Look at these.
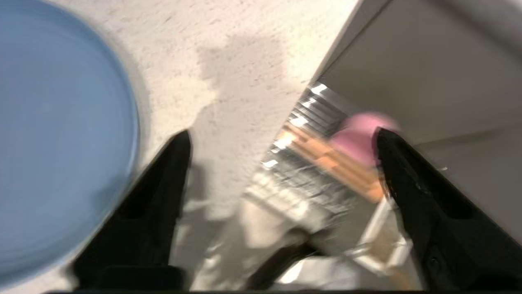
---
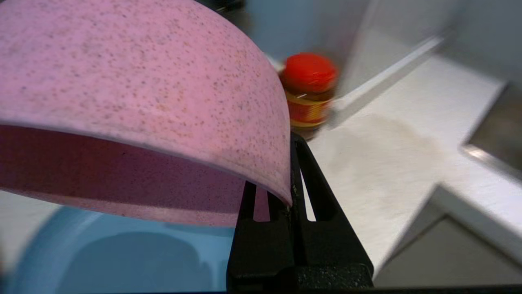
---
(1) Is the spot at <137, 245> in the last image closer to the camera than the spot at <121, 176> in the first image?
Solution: nope
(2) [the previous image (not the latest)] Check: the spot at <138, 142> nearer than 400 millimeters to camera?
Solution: yep
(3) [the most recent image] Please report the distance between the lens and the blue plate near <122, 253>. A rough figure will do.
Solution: 282 millimeters
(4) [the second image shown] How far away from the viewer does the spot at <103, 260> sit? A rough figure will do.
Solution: 278 millimeters
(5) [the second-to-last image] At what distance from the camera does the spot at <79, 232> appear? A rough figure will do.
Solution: 188 millimeters
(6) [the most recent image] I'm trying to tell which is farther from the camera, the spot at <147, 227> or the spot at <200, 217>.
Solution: the spot at <147, 227>
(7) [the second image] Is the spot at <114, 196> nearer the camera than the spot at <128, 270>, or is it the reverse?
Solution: the spot at <114, 196>
